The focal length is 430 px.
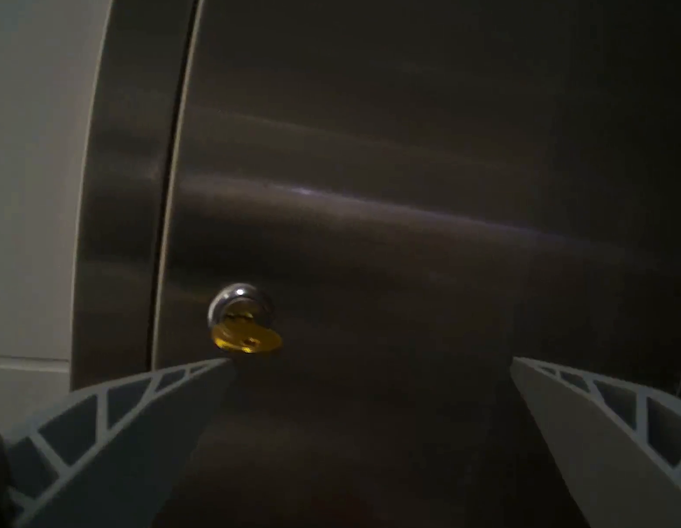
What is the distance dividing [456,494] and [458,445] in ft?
0.111

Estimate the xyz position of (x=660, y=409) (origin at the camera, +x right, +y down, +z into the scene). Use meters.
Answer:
(0.059, 0.027, 0.069)

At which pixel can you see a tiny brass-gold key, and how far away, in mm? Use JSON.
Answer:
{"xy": [246, 338], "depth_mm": 143}

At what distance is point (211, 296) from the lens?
0.148 metres

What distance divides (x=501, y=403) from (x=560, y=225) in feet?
0.327

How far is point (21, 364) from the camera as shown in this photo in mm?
134

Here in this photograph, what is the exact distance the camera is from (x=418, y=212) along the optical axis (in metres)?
0.172

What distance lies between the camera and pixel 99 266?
13.2 cm

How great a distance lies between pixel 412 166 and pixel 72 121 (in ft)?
0.393

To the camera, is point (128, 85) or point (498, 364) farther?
point (498, 364)

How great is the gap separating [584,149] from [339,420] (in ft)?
0.590

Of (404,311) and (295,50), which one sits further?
(404,311)

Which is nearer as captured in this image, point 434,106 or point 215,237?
point 215,237

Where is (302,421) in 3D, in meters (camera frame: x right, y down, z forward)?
(-0.016, 0.065, 0.173)

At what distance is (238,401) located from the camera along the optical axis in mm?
160

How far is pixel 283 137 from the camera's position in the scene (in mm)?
145

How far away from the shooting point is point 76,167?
0.419ft

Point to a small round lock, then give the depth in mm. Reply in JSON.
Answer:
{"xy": [241, 302], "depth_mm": 149}

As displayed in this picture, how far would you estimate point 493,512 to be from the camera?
240 millimetres
